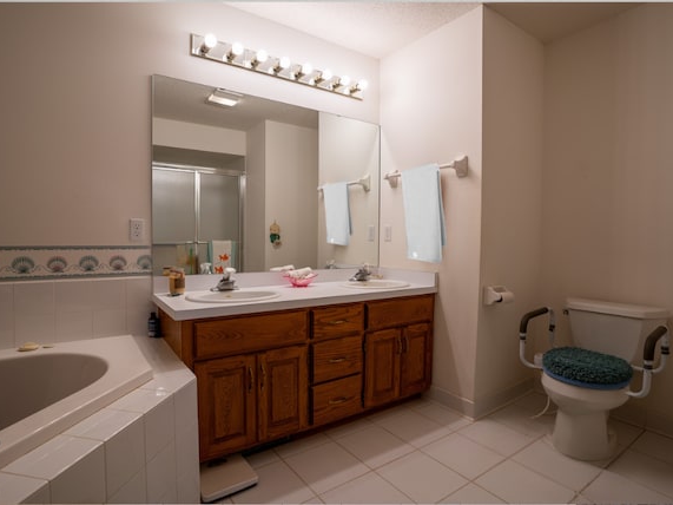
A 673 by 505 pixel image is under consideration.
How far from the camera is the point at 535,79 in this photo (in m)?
2.47

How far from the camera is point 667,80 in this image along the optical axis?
2012 mm

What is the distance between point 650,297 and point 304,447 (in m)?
1.99

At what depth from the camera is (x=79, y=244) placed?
171cm

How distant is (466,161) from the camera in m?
2.16

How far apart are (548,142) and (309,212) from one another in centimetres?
164

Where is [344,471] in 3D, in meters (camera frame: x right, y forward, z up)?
(0.03, 1.67, -0.97)

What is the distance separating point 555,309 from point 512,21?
1.80 metres

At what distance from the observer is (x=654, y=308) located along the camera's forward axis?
1.99 meters

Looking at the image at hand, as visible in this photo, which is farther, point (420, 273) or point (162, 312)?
point (420, 273)

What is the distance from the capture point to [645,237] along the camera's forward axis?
6.89ft

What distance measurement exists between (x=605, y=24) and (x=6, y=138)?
3151 mm

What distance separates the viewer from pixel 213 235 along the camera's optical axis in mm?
2049

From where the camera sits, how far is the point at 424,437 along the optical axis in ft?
6.48

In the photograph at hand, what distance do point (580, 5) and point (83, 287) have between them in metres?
2.95

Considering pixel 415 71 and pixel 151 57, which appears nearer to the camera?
pixel 151 57

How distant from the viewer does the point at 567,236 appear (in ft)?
7.99

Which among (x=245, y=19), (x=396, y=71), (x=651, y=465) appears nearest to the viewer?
(x=651, y=465)

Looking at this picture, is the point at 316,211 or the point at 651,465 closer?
the point at 651,465

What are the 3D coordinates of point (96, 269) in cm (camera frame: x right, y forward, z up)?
(-113, 175, -8)

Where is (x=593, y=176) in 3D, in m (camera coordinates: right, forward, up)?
(1.54, 2.32, 0.46)

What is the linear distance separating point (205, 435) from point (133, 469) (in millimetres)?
532

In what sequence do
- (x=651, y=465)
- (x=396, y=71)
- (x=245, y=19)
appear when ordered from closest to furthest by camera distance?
(x=651, y=465), (x=245, y=19), (x=396, y=71)
